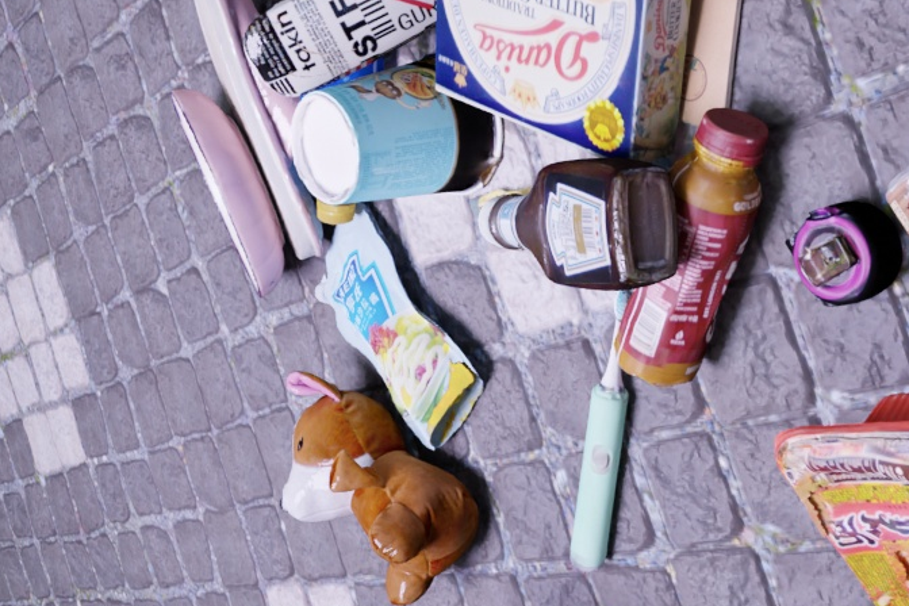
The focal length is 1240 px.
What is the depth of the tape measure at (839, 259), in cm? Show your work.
Opposite edges: (791, 252), (902, 252)
Physical span across the view: about 6.2 cm
Apparent span = 902 - 791 = 111 px
Depth = focal length * physical span / apparent span = 1240 * 6.2 / 111 = 69.3 cm
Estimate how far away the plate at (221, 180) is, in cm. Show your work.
Opposite edges: (191, 89), (278, 281)
Physical span across the view: about 18.1 cm
Apparent span = sqrt((278 - 191)^2 + (281 - 89)^2) = 211 px
Depth = focal length * physical span / apparent span = 1240 * 18.1 / 211 = 106.4 cm
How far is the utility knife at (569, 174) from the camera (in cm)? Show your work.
Opposite edges: (479, 198), (673, 197)
Physical span across the view: about 13.3 cm
Apparent span = sqrt((673 - 479)^2 + (198 - 197)^2) = 194 px
Depth = focal length * physical span / apparent span = 1240 * 13.3 / 194 = 85.0 cm
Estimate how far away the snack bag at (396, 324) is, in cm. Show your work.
Opposite edges: (333, 232), (463, 425)
Physical span across the view: about 18.7 cm
Apparent span = sqrt((463 - 333)^2 + (425 - 232)^2) = 233 px
Depth = focal length * physical span / apparent span = 1240 * 18.7 / 233 = 99.5 cm
